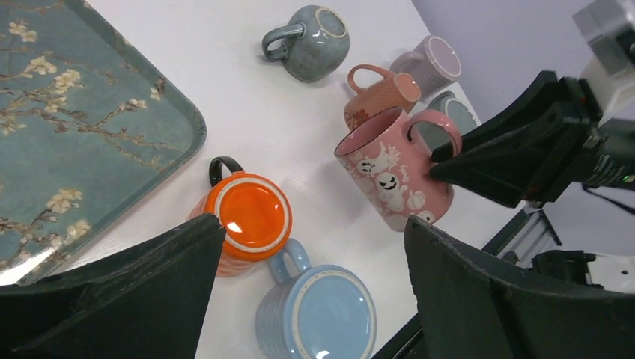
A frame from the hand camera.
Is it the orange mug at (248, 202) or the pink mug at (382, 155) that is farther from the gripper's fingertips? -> The pink mug.
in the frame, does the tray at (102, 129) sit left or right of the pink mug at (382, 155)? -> Left.
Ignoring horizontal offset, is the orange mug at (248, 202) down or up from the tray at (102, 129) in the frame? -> Down.
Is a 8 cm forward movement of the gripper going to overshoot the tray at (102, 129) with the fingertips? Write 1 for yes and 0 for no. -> 0
